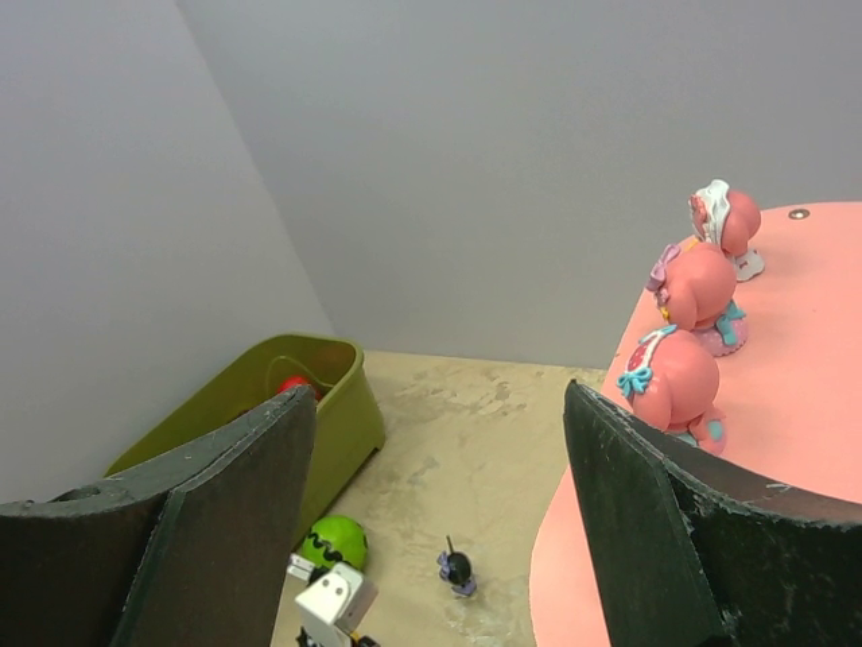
Is the pink toy at (725, 216) found on the right side of the jaws from the camera's view? (Y/N)
Y
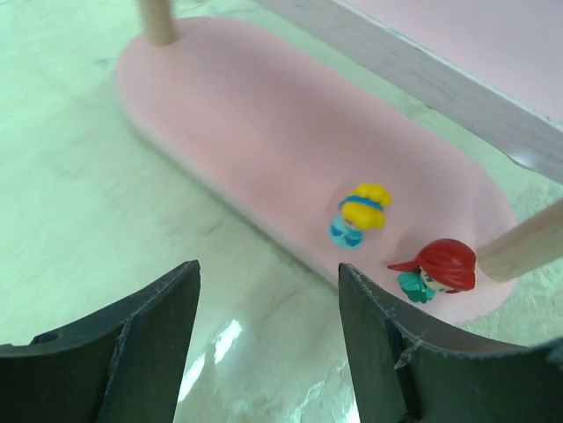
Is the yellow-haired toy at (362, 209) found on the right side of the jaws from the camera's view? (Y/N)
Y
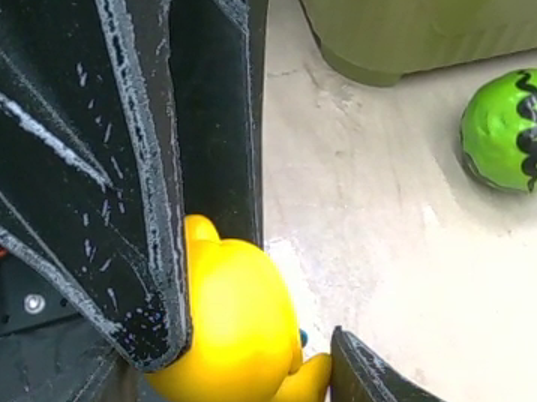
Is the green ball found on the right side of the jaws from the camera's view? (Y/N)
Y
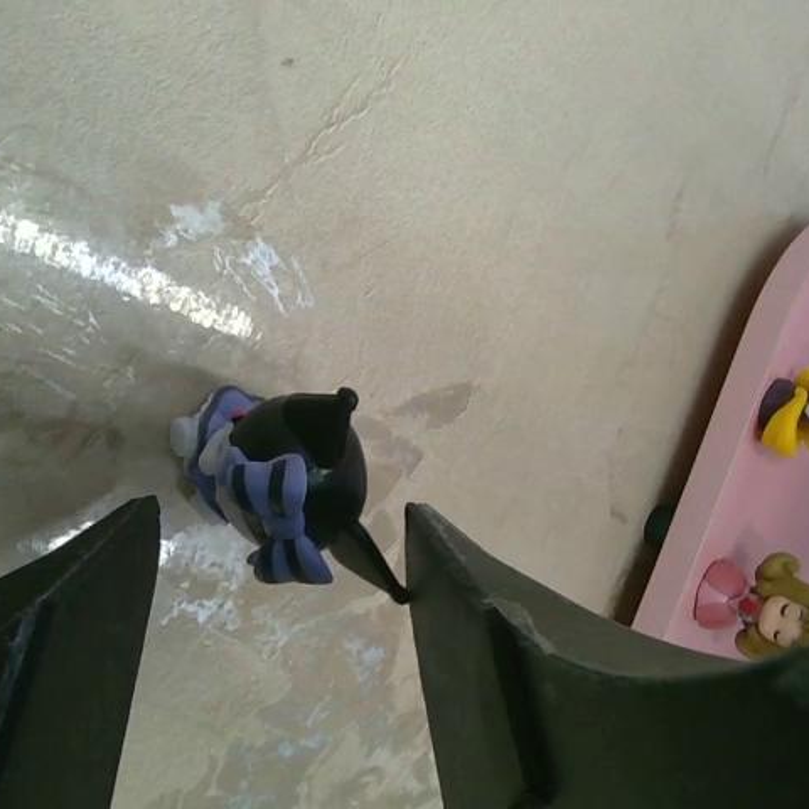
Is the yellow figurine at (801, 412) found on the right side of the jaws from the camera's view? (Y/N)
Y
